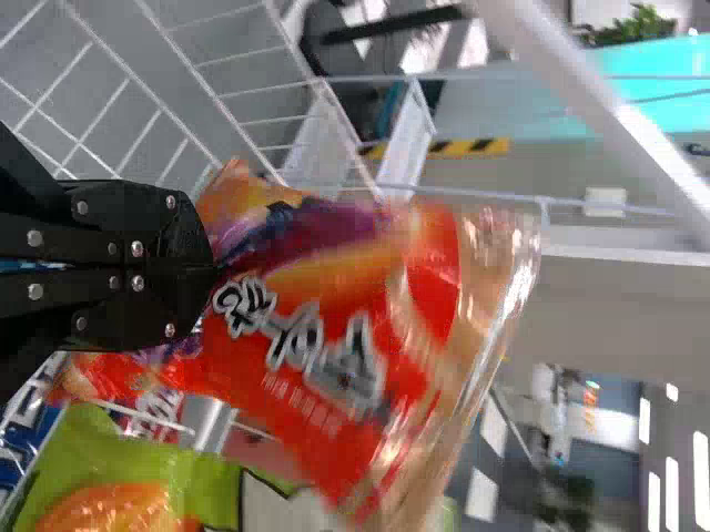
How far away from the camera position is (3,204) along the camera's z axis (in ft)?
0.350

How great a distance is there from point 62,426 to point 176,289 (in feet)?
0.476

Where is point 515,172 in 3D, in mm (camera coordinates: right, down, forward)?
(630, -371, 1770)

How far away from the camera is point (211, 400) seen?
32.2 cm

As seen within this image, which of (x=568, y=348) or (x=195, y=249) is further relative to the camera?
(x=568, y=348)

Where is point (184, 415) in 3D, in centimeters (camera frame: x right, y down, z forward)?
(-12.6, 10.9, 31.3)

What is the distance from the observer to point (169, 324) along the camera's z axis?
145mm

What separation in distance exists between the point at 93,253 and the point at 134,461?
161 millimetres

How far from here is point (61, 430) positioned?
0.740 ft

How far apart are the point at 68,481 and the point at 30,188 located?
0.176m

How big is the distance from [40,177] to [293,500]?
0.200 metres

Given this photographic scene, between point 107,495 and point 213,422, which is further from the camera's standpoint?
point 213,422

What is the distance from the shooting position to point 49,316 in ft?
0.356

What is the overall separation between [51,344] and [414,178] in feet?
5.746

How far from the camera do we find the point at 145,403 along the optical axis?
288 millimetres

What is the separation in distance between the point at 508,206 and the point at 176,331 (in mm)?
1531

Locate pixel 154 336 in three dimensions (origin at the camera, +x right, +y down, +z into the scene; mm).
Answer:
(-65, 23, 139)

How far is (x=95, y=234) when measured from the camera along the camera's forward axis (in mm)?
118

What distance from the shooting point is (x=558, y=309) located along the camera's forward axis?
158.0 centimetres

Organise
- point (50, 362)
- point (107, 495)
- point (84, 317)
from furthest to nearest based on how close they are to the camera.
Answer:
point (50, 362) > point (107, 495) > point (84, 317)

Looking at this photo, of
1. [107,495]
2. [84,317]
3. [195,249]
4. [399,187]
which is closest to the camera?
[84,317]

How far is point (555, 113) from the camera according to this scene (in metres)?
1.818

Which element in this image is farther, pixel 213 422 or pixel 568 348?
pixel 568 348
